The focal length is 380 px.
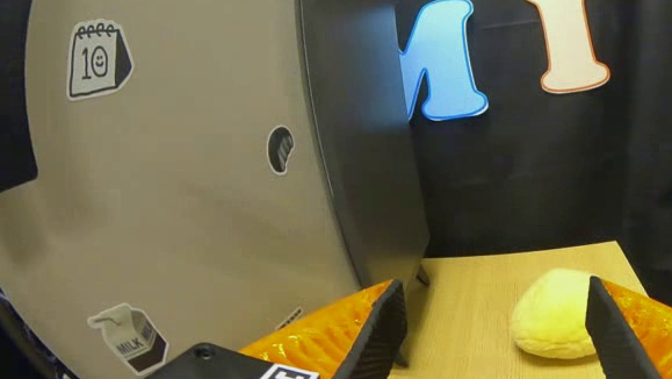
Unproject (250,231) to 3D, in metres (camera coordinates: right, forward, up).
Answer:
(-0.072, 0.295, -0.039)

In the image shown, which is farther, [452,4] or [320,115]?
[452,4]

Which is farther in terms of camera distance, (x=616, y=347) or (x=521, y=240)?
(x=521, y=240)

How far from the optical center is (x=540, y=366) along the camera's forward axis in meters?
0.42

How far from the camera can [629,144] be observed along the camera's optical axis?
0.60m

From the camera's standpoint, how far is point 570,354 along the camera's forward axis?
0.39 meters

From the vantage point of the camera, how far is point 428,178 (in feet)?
2.72

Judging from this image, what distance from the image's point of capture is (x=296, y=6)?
13.49 inches

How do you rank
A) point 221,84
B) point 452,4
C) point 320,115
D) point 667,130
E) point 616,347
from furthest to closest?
point 452,4
point 667,130
point 320,115
point 221,84
point 616,347

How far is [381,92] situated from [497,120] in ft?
1.06

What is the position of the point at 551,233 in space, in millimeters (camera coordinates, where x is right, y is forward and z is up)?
(487, 747, -131)

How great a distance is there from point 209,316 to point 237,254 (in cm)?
6.1

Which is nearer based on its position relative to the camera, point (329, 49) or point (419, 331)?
point (329, 49)

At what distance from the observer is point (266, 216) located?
0.31 metres

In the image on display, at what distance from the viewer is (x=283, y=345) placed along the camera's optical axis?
11.2 cm

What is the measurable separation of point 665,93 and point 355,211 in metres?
0.68

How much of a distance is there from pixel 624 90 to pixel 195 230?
0.81 meters

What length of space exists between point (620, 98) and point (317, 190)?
2.186 ft

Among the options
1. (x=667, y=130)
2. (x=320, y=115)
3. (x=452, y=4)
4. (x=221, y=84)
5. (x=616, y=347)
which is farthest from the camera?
(x=452, y=4)

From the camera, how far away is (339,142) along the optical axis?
0.41 m

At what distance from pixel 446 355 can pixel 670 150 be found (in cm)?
65.3

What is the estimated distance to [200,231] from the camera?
24.9 cm

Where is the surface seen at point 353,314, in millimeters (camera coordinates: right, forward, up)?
(3, 131, -52)
